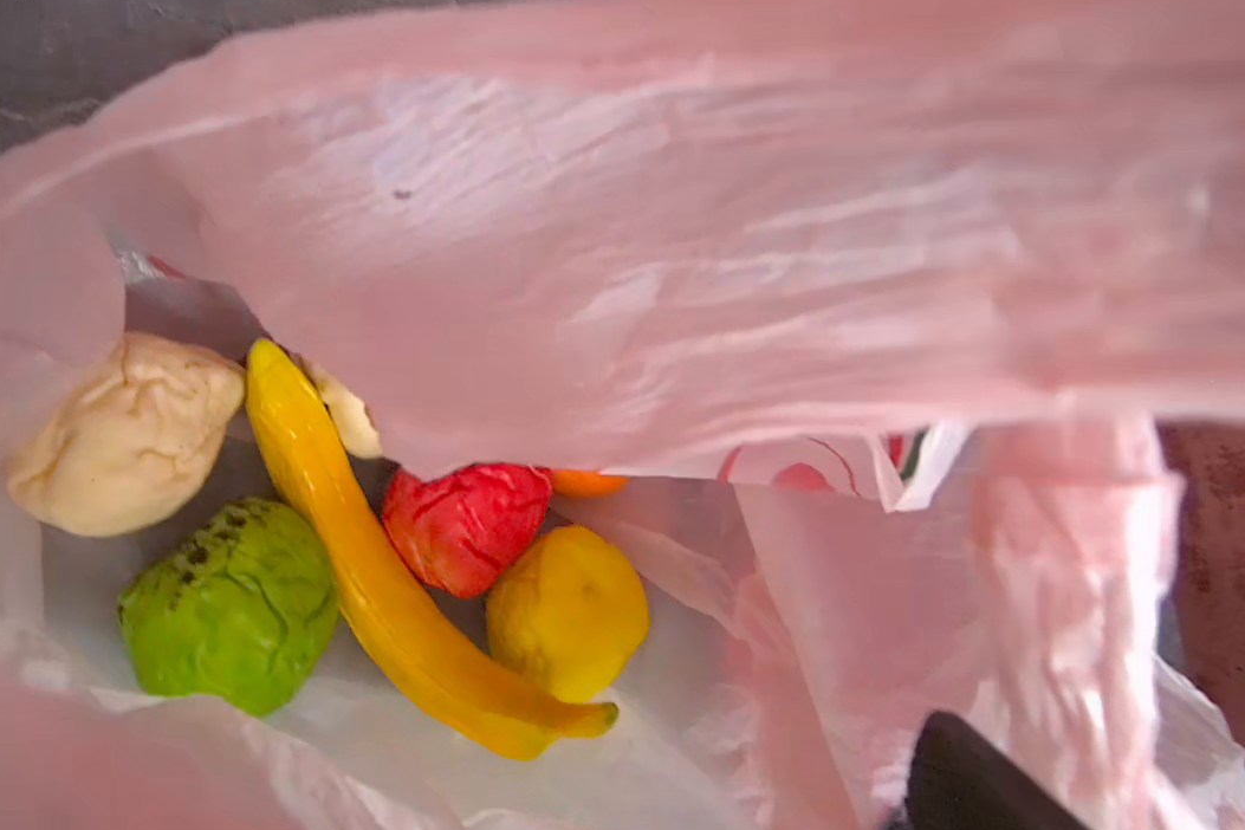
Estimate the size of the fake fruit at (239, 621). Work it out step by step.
Actual span ≈ 6.4 cm
Edge pixels: (178, 547), (296, 692)
Span in the image = √((296 - 178)² + (692 - 547)²) = 187 px
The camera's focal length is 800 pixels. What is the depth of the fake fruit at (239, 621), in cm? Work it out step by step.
Depth = focal length × actual span / span in the image = 800 × 6.4 / 187 = 27.4 cm
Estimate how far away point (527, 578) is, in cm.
33.5
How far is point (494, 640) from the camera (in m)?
0.341
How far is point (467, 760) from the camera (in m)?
0.332
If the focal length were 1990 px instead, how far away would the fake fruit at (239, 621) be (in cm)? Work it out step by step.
Depth = focal length × actual span / span in the image = 1990 × 6.4 / 187 = 68.1 cm
